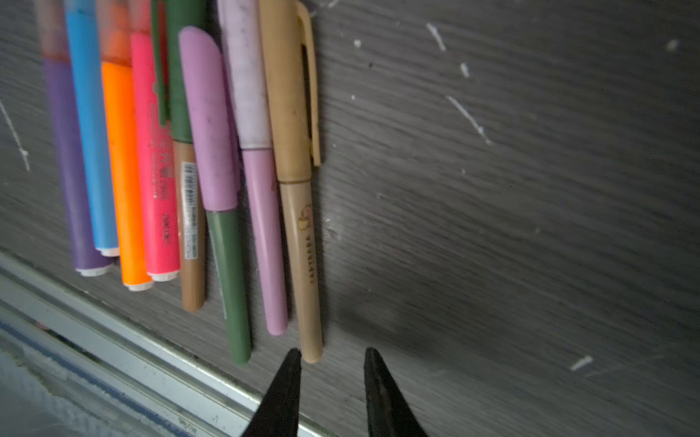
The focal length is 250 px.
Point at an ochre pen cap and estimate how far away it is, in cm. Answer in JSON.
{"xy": [285, 22], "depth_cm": 7.7}
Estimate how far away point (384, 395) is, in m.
0.072
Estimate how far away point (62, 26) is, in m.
0.097
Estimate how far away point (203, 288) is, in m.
0.125
